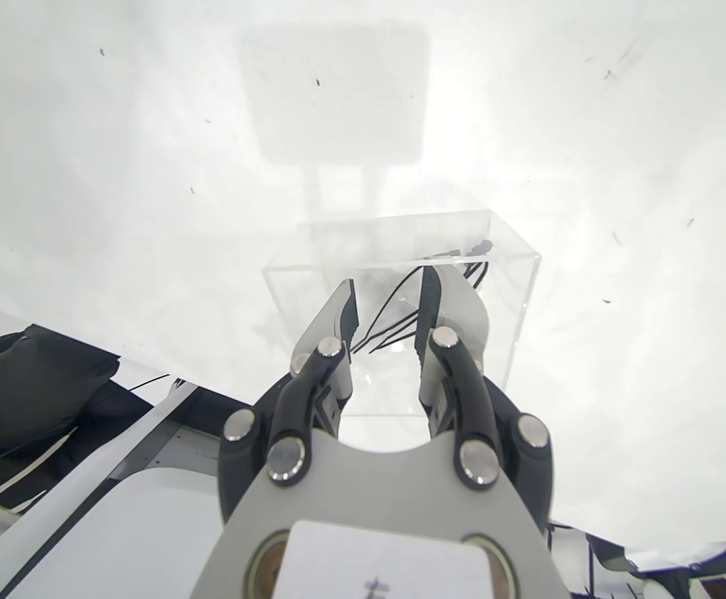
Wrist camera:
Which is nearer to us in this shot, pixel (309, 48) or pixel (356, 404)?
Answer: Closer: pixel (309, 48)
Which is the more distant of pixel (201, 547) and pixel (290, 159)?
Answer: Pixel (201, 547), it's more distant.
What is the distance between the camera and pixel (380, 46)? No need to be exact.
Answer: 84mm from the camera.
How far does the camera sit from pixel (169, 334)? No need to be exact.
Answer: It's about 164mm away.
